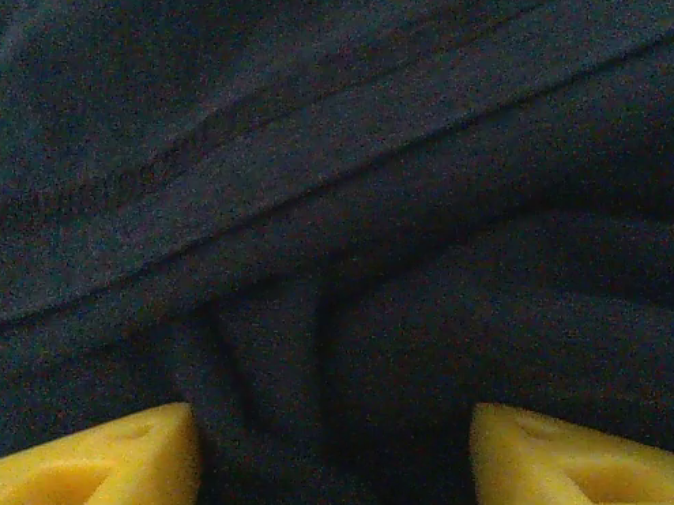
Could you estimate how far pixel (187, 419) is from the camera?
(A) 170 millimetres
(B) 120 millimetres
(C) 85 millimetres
C
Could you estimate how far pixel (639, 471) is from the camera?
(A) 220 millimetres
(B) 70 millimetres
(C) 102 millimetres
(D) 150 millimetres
B
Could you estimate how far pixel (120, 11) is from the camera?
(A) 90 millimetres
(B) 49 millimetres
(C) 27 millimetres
A
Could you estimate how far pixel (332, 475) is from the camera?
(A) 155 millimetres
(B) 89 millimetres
B
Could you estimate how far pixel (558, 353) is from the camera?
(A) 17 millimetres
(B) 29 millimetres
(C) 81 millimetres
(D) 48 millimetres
C
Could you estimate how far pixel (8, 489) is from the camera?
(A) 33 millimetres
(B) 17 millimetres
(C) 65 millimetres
C
